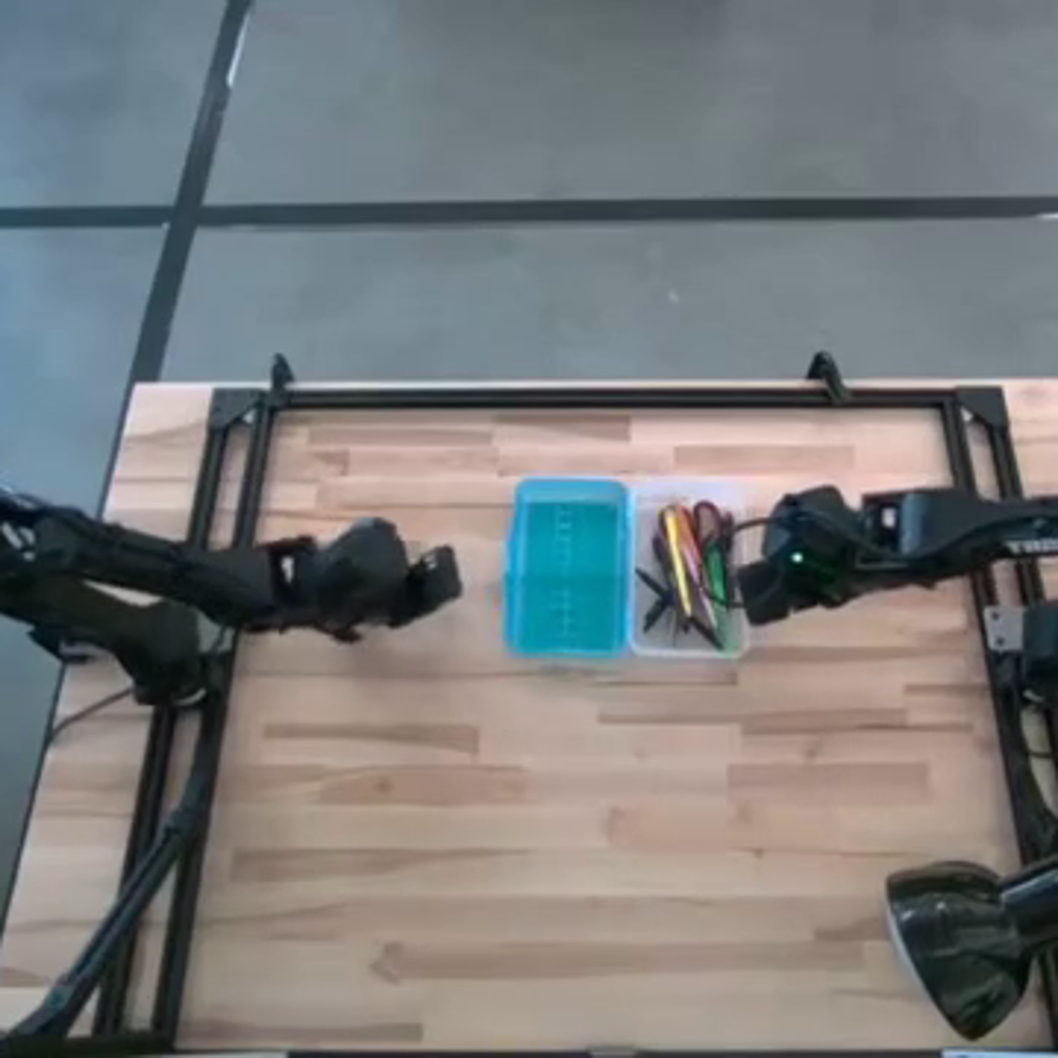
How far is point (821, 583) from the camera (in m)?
0.91
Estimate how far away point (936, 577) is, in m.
0.78
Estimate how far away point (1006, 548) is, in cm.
74.7
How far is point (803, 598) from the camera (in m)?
0.94
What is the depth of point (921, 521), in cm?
77.7
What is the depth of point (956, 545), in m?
0.75
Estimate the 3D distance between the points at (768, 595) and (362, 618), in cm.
40.6
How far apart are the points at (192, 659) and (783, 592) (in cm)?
58.4
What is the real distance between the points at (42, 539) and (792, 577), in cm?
65.9
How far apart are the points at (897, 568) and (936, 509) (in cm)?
5.8
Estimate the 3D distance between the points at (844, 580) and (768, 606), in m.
0.08
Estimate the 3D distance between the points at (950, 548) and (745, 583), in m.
0.22
